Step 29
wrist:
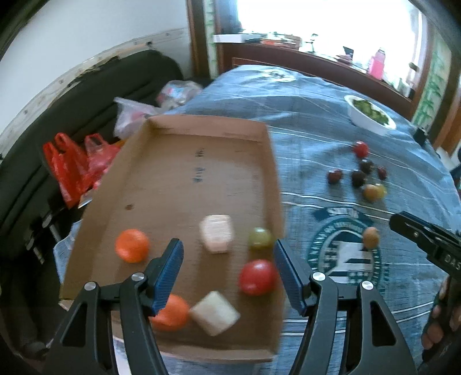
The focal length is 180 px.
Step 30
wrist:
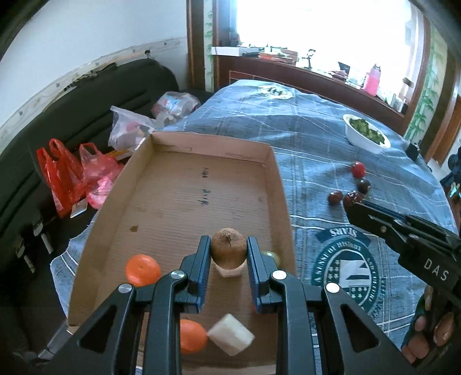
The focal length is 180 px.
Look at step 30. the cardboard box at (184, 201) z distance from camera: 0.23 metres
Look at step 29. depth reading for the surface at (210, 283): 0.16 metres
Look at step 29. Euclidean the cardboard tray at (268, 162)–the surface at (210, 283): 0.17 metres
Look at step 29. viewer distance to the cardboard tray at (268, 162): 0.24 metres
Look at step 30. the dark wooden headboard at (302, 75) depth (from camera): 0.69 metres
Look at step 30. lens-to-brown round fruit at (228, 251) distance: 0.10 metres
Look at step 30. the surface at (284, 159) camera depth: 0.31 metres
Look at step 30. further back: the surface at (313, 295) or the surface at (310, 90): the surface at (310, 90)
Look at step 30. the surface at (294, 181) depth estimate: 0.27 metres
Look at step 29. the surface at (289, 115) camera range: 0.32 metres
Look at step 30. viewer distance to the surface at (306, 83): 0.72 metres
